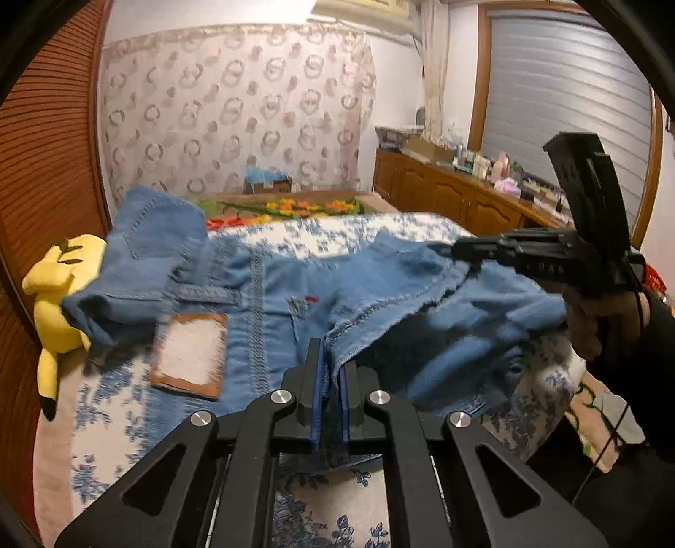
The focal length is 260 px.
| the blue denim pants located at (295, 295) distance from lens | 26.5 centimeters. |
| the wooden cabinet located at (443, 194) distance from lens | 169.8 centimeters. |
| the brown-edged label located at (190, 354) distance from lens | 17.8 centimeters. |
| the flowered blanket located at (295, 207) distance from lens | 141.0 centimeters. |
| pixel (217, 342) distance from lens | 19.6 centimeters. |
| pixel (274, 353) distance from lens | 21.0 centimeters. |
